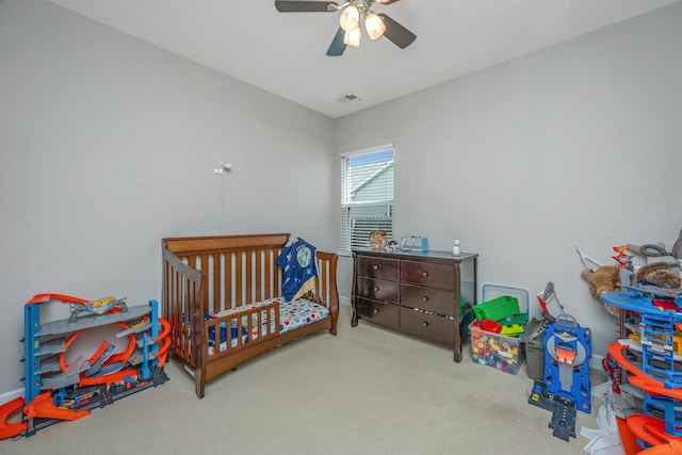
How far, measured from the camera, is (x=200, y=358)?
77.4 inches

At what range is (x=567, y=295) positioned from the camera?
244 centimetres

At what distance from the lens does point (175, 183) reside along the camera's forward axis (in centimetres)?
264

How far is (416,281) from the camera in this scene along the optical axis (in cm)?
275

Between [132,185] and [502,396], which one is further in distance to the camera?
[132,185]

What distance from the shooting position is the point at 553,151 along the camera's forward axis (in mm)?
2484

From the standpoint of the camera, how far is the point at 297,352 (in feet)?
8.71

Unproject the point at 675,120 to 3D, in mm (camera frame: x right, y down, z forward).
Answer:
(2396, -764, 2031)

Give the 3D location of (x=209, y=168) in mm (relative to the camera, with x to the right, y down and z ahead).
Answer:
(-1335, -595, 2873)

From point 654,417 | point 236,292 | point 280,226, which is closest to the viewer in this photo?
point 654,417

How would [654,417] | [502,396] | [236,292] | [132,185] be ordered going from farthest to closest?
[236,292] > [132,185] > [502,396] > [654,417]

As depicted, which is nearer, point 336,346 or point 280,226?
point 336,346

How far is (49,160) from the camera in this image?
6.60ft

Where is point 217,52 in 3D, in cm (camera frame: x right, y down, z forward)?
(-113, -161, 261)

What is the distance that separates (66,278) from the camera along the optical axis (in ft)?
6.83

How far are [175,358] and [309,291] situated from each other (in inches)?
53.5

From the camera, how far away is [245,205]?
318 cm

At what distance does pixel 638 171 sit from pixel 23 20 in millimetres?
4525

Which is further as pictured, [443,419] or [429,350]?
[429,350]

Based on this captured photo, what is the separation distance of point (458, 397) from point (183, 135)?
10.4ft

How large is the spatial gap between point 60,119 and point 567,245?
4.11 m

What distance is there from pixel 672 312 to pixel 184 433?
109 inches

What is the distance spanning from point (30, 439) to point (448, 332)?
287 cm
